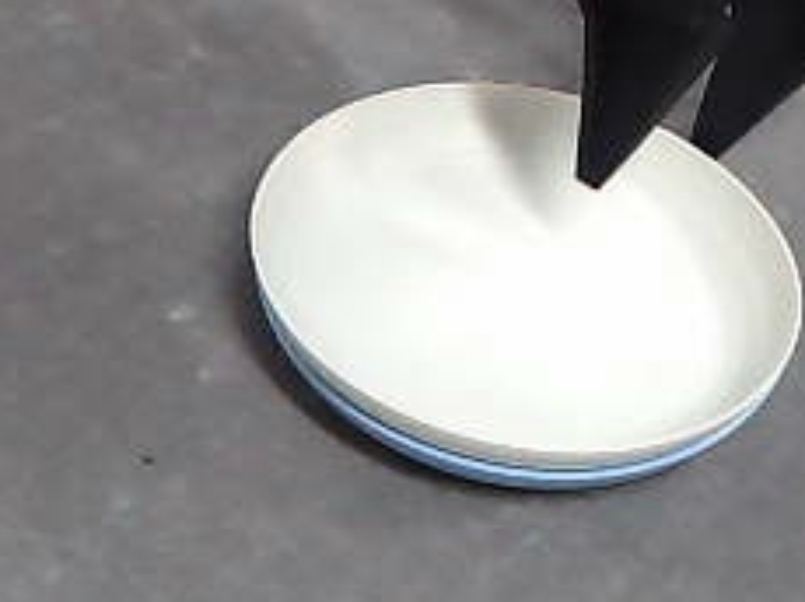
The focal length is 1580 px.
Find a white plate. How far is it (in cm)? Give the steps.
Location: (519, 316)
Endpoints: (265, 180), (779, 375)
Size in the image = √((779 − 265)² + (375 − 180)²) = 550 px
Real size ≈ 20.0 cm
Distance = focal length × real size / size in the image = 1580 × 20.0 / 550 = 57.5 cm
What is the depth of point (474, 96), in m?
0.635
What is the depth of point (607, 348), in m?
0.585
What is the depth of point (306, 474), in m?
0.546
